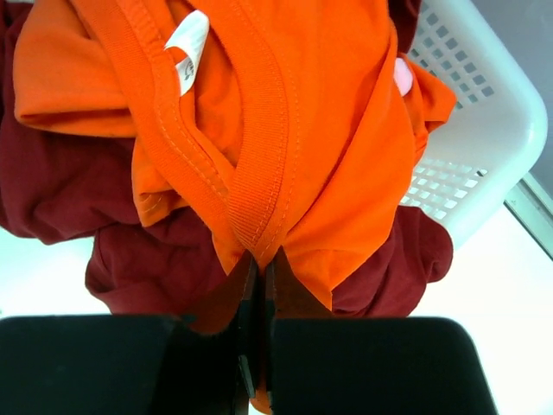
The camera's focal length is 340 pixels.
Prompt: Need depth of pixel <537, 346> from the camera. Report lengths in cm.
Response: 35.9 centimeters.

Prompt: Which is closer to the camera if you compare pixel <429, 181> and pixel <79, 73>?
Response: Pixel <79, 73>.

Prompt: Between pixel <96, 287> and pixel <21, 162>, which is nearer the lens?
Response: Pixel <21, 162>.

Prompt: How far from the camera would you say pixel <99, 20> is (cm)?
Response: 15.0 centimeters.

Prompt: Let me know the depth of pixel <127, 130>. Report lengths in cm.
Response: 16.3 centimeters.

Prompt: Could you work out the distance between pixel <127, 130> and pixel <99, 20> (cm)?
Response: 4.8 centimeters.

